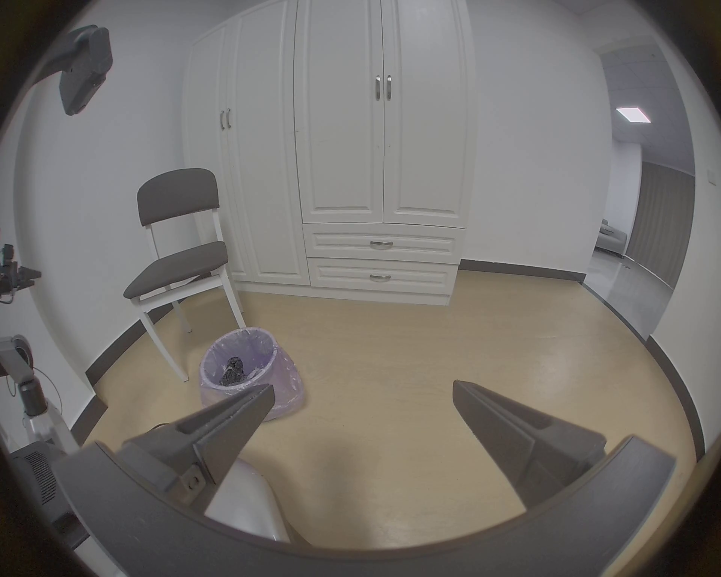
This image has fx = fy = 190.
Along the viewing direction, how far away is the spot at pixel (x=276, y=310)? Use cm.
105.1 cm.
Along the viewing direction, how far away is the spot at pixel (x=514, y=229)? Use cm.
123.3 cm.
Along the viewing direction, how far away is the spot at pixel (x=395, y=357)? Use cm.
75.9 cm.
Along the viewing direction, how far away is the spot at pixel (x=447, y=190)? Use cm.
75.6 cm.
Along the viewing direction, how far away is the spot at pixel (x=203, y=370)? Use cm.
40.5 cm.
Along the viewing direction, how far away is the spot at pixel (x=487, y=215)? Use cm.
123.5 cm.
